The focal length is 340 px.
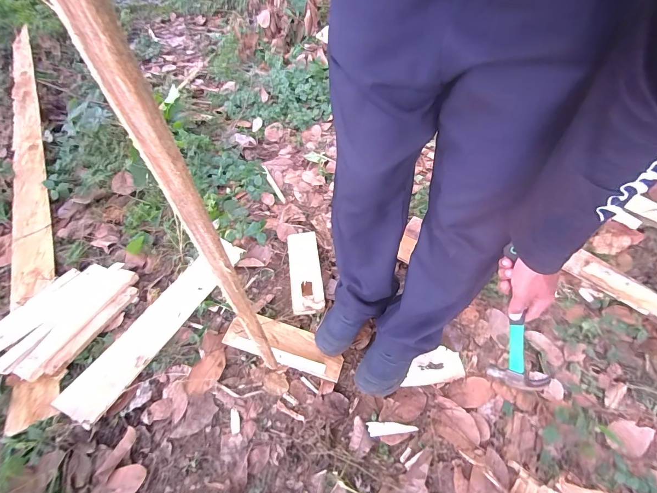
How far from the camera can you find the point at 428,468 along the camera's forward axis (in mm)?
721

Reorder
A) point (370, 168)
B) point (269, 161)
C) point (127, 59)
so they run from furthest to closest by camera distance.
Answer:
point (269, 161)
point (370, 168)
point (127, 59)

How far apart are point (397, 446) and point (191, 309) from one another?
637 millimetres

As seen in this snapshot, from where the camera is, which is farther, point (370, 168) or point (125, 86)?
point (370, 168)

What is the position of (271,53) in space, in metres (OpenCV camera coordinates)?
(-0.346, -1.161, 2.017)

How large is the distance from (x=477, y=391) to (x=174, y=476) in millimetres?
708

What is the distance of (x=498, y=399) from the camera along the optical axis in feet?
2.656

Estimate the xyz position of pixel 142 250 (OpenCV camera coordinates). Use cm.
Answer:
(-59.9, 1.4, 108.1)

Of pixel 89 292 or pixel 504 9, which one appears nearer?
pixel 504 9

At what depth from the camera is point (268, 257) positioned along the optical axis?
1.109 m

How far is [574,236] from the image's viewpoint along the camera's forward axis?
0.399 m

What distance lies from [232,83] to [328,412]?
70.57 inches

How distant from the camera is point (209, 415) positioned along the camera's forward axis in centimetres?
79.7

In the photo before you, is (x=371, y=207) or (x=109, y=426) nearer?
(x=371, y=207)

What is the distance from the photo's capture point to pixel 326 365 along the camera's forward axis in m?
0.864

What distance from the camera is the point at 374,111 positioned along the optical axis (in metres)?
0.497

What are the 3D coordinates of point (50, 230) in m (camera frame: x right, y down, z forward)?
(-0.947, -0.054, 1.139)

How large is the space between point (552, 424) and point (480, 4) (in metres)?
0.841

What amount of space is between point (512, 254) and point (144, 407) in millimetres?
853

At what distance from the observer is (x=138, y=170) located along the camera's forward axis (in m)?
1.306

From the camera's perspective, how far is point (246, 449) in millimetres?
748

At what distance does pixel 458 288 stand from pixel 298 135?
115.3cm

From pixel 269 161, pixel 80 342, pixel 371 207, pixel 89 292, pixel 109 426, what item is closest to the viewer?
pixel 371 207
